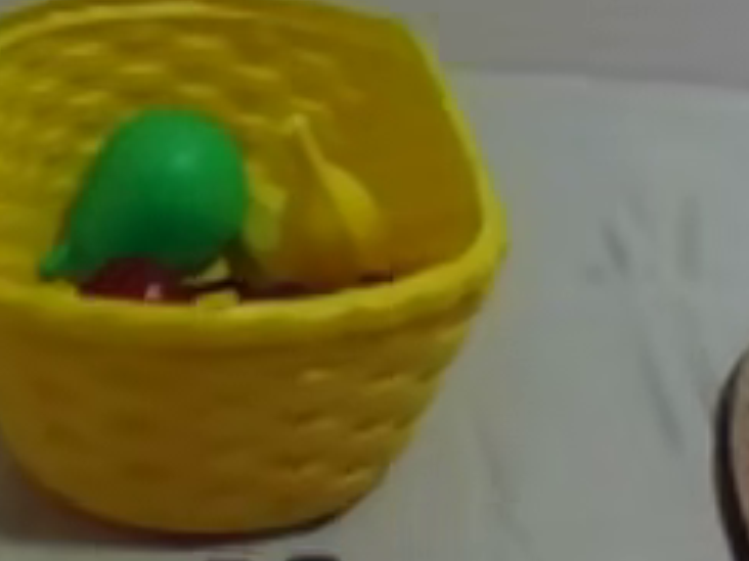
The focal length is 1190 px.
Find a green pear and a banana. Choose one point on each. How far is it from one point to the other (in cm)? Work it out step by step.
Green pear: pixel (158, 194), depth ≈ 46.6 cm
Banana: pixel (323, 209), depth ≈ 47.3 cm
Offset across the image ≈ 6.6 cm
Depth offset = 47.3 − 46.6 = 0.7 cm
Distance = √(offset across the image² + depth offset²) = √(6.6² + 0.7²) = 6.6 cm
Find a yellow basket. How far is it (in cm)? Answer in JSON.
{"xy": [194, 409], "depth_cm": 34.8}
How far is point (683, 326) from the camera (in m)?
0.491
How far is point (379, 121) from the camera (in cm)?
49.2
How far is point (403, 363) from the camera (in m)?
0.358
